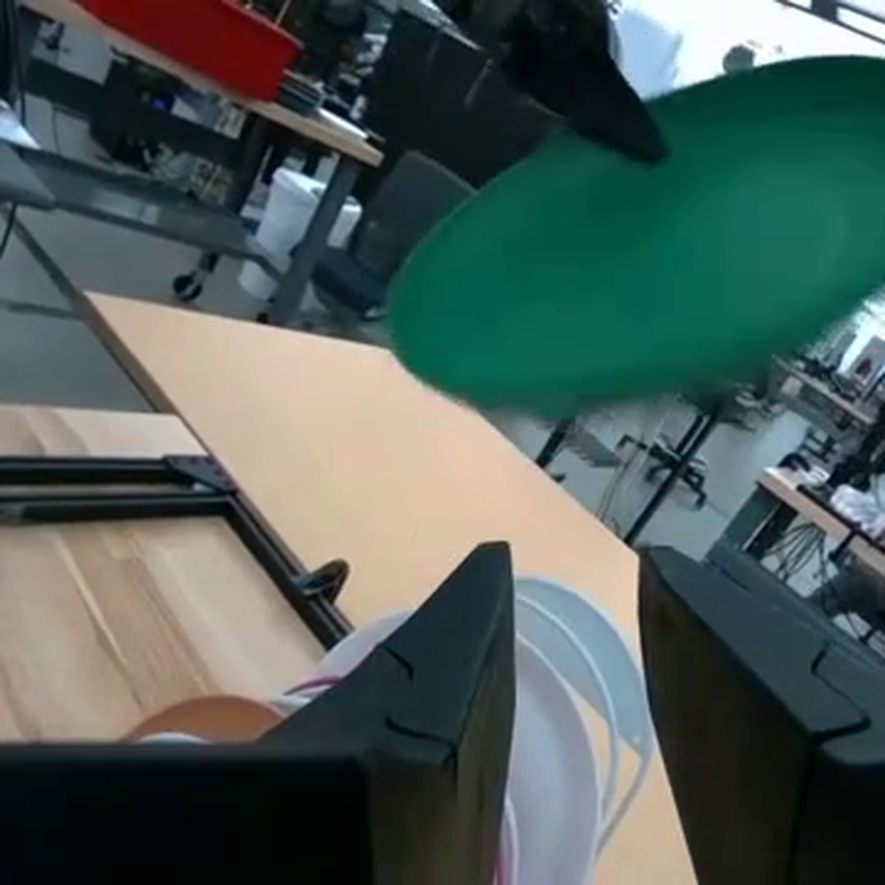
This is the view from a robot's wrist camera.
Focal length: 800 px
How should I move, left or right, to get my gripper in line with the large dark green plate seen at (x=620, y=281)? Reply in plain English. To center on the large dark green plate seen at (x=620, y=281), the arm must translate right.
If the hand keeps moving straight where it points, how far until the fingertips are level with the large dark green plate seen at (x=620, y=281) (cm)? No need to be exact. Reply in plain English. The approach depth from the fingertips to the large dark green plate seen at (x=620, y=281) is about 25 centimetres.
